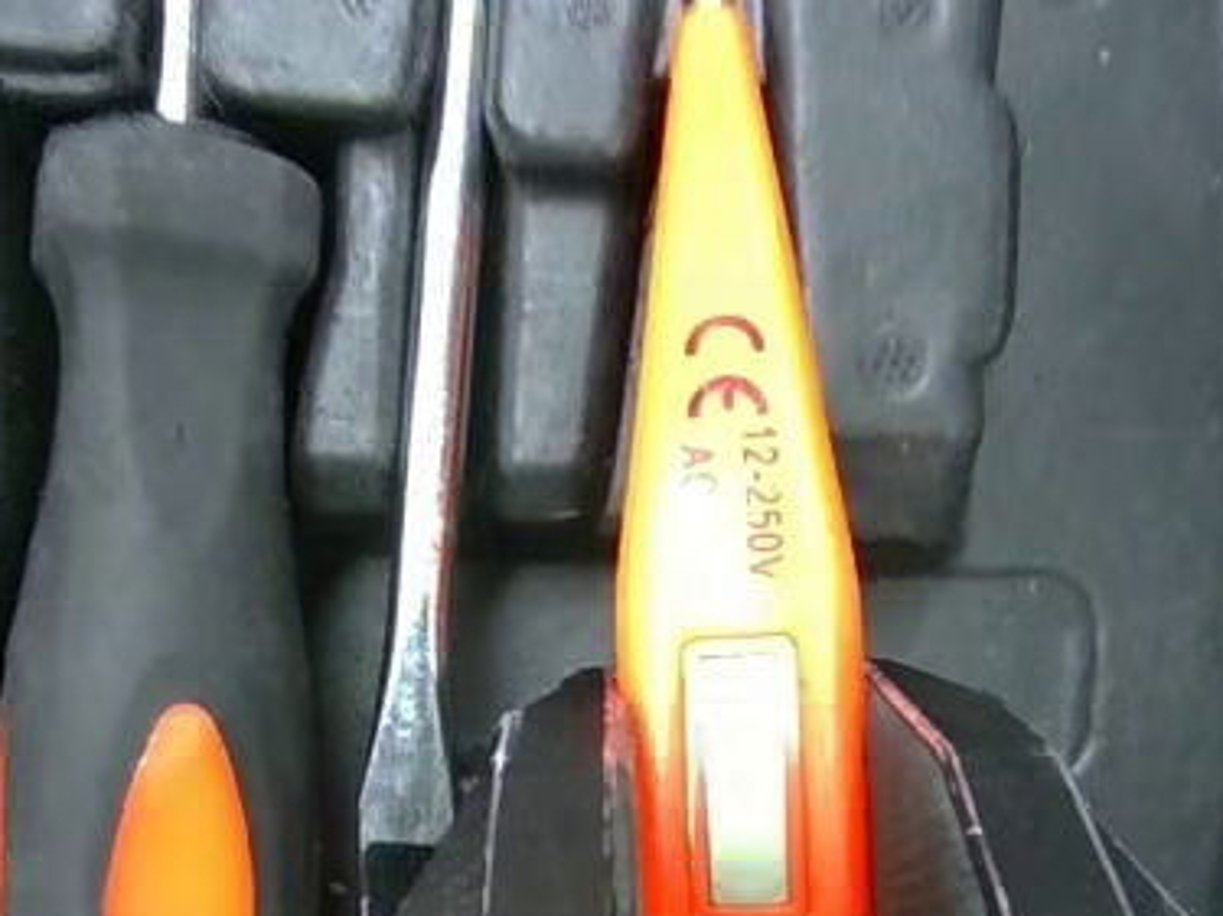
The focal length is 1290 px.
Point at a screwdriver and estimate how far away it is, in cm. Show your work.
Location: (151, 865)
Endpoints: (22, 582), (293, 584)
Size in pixels = √((293 − 22)² + (584 − 582)²) = 271 px
True size ≈ 2.1 cm
Distance = focal length × true size ÷ size in pixels = 1290 × 2.1 ÷ 271 = 10.0 cm
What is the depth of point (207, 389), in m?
0.103
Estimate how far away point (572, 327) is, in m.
0.107
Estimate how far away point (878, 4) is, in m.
0.109
